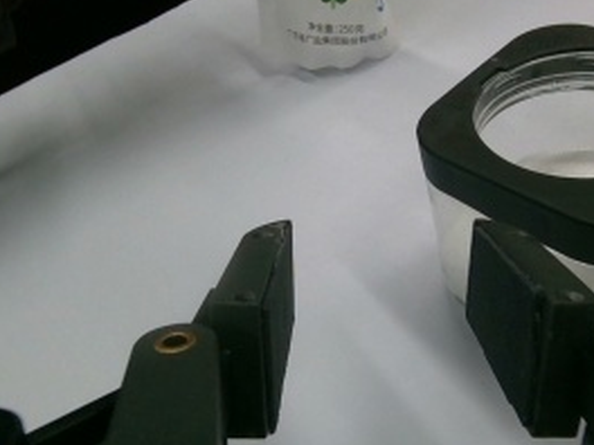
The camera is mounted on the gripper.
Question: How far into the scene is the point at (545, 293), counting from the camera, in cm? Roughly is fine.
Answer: 7 cm

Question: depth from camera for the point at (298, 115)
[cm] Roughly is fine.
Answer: 31 cm

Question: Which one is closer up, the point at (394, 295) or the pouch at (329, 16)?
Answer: The point at (394, 295)

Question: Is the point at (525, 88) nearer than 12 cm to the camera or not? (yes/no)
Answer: No

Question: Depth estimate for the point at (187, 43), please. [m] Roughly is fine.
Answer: 0.43 m

